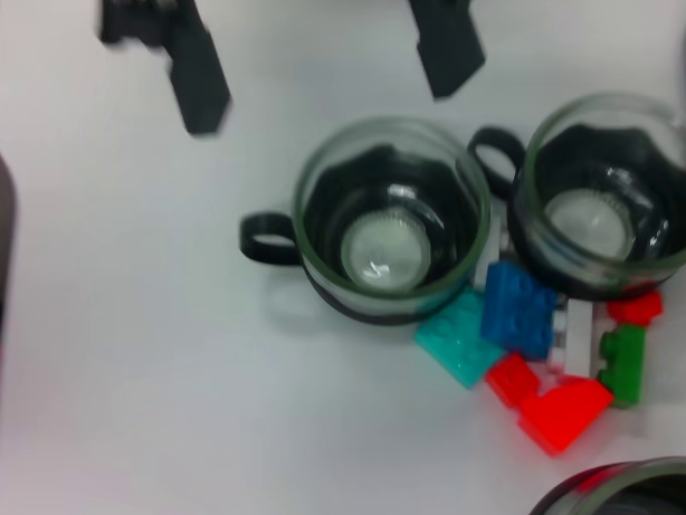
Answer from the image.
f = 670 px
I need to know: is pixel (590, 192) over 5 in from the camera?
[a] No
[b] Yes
[b]
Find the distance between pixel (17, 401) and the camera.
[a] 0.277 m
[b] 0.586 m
[a]
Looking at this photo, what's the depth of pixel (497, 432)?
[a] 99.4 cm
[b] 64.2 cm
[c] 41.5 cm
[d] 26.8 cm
[d]
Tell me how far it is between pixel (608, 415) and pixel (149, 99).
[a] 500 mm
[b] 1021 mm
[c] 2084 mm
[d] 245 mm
[d]
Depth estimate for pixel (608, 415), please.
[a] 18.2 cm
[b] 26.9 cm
[b]
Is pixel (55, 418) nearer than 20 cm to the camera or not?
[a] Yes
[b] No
[b]
